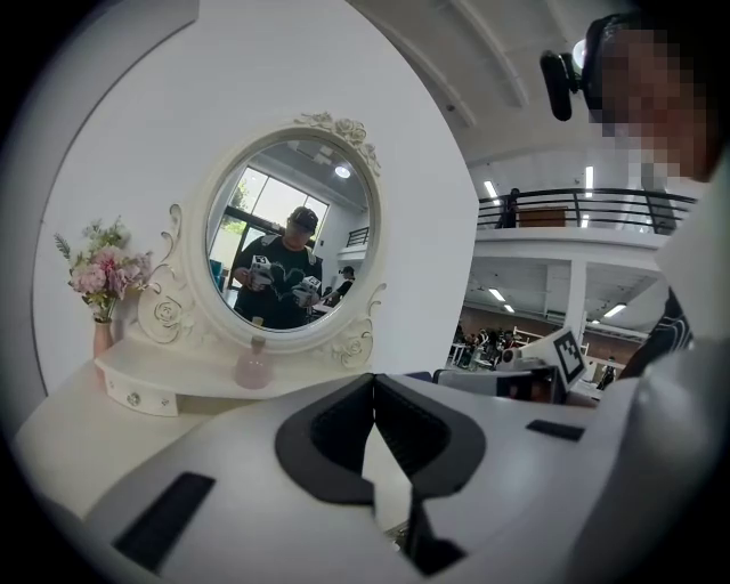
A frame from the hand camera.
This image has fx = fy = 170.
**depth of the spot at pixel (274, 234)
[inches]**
15.8 inches

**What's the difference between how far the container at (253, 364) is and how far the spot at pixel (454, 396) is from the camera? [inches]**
9.5 inches

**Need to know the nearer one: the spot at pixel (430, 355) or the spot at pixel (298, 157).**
The spot at pixel (298, 157)

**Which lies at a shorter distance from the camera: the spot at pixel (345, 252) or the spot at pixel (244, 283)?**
The spot at pixel (244, 283)

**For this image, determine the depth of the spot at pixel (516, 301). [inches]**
206.2 inches

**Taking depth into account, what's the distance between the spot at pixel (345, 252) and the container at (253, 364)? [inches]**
15.4 inches

